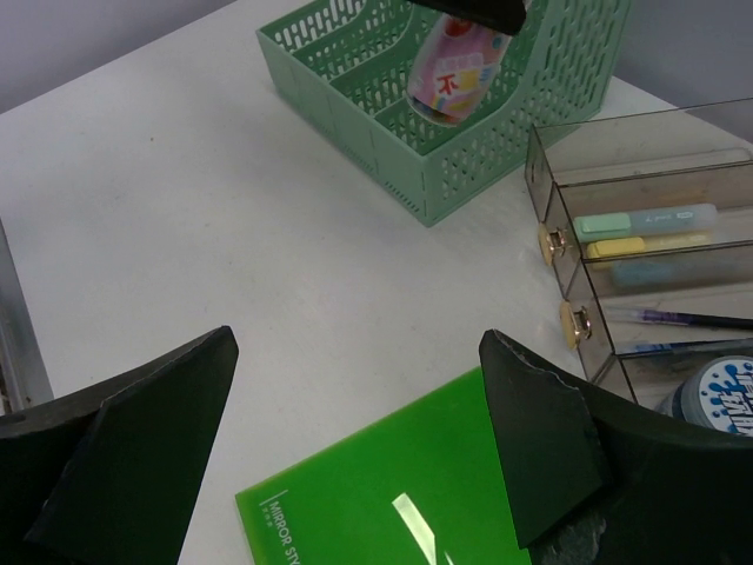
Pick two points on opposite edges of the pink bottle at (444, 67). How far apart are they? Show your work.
Physical span: about 4.8 cm
Edge pixels: (418, 56), (488, 86)
Span in pixels = sqrt((488 - 418)^2 + (86 - 56)^2) = 76 px
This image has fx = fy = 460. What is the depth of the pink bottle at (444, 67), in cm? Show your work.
Distance = focal length * physical span / span in pixels = 460 * 4.8 / 76 = 29.1 cm
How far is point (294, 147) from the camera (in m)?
0.564
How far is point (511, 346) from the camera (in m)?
0.127
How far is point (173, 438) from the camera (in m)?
0.106
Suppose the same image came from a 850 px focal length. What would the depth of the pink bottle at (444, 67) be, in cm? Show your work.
Distance = focal length * physical span / span in pixels = 850 * 4.8 / 76 = 53.7 cm
